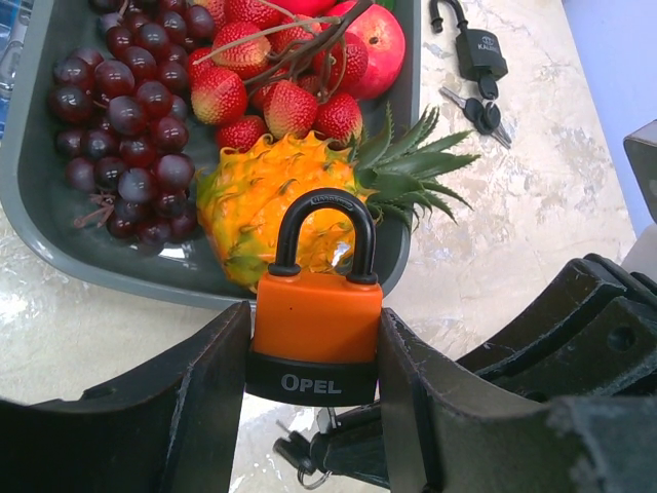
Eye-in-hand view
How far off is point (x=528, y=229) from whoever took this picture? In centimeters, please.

46.7 cm

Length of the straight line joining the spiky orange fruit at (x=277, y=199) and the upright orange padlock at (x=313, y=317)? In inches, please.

4.2 in

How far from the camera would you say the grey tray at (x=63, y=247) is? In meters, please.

0.222 m

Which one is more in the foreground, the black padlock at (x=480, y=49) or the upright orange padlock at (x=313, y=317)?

the upright orange padlock

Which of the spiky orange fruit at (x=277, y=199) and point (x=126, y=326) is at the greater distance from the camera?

point (x=126, y=326)

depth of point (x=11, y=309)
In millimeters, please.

239 mm

